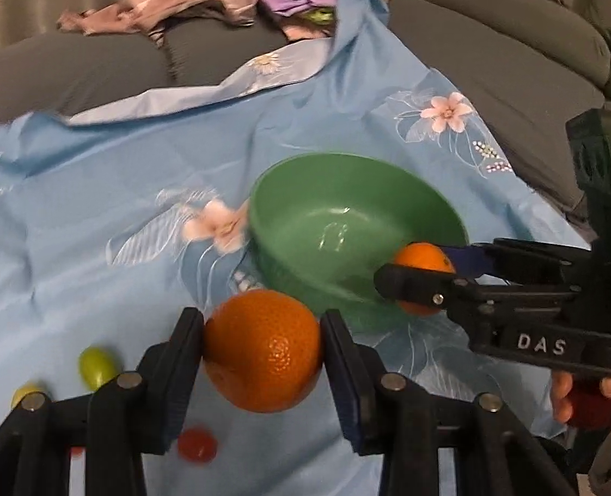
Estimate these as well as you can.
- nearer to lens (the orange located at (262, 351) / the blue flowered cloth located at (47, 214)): orange
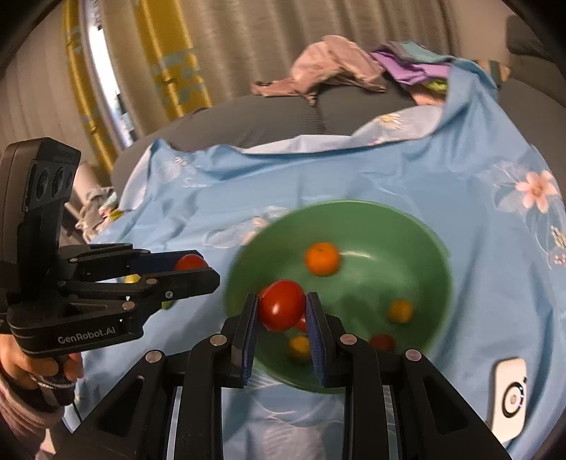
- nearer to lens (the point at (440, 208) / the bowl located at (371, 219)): bowl located at (371, 219)
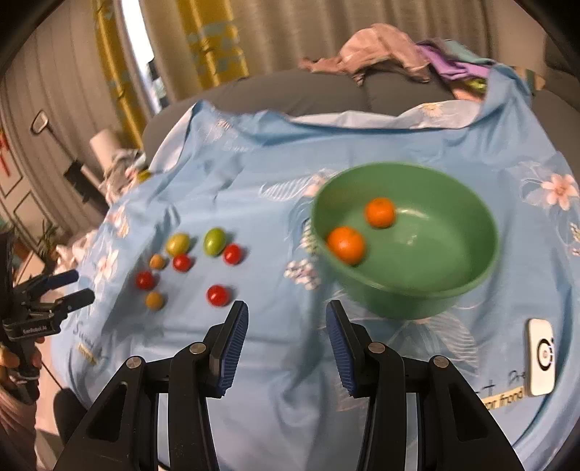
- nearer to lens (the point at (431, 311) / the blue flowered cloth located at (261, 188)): point at (431, 311)
